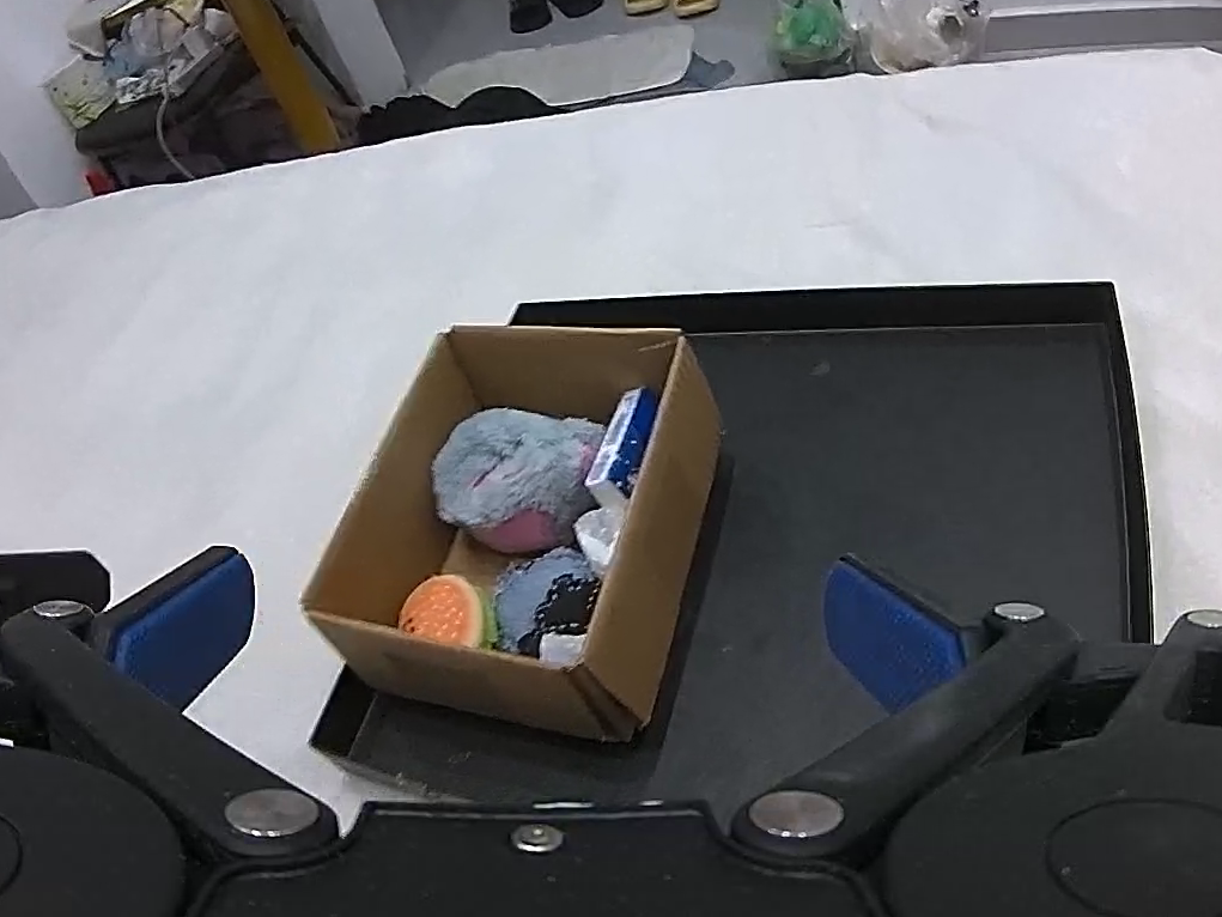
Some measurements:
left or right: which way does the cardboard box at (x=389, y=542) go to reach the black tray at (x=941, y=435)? Right
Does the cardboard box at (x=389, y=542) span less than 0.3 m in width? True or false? True
